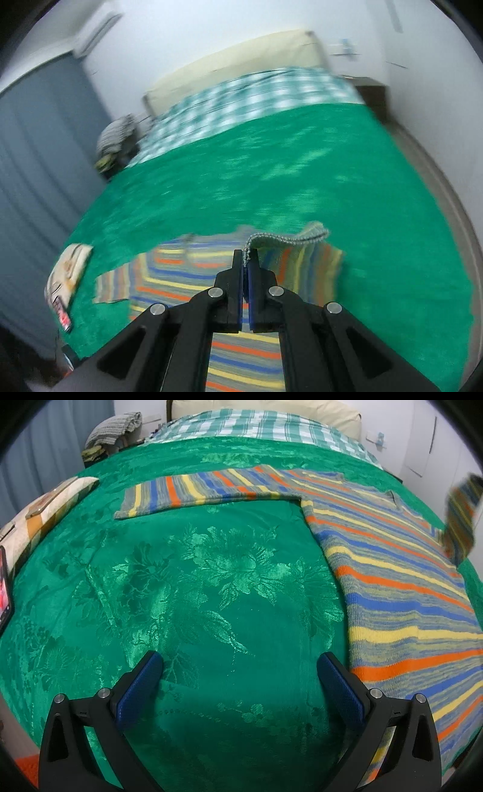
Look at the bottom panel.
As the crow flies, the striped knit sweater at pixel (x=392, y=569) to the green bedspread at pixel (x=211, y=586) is 0.19 meters.
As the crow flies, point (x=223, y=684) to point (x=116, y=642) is 0.08 meters.
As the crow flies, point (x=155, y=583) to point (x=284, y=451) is 0.59 meters.
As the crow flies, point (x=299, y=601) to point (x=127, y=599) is 0.13 meters.
